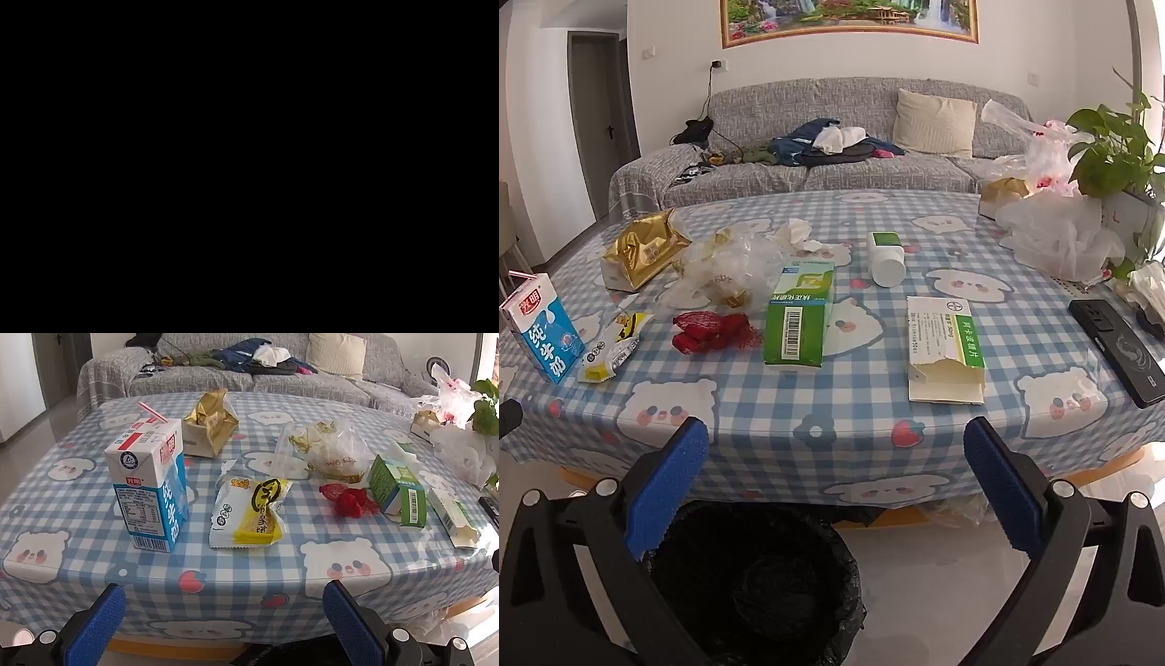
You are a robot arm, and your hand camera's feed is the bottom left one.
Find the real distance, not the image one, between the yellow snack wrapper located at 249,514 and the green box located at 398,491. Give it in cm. 18.9
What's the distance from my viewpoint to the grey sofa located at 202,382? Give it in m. 1.040
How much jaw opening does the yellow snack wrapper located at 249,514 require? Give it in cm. 6.9
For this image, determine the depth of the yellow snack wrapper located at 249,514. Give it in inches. 10.1
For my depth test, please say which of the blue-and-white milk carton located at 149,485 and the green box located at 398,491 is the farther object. green box
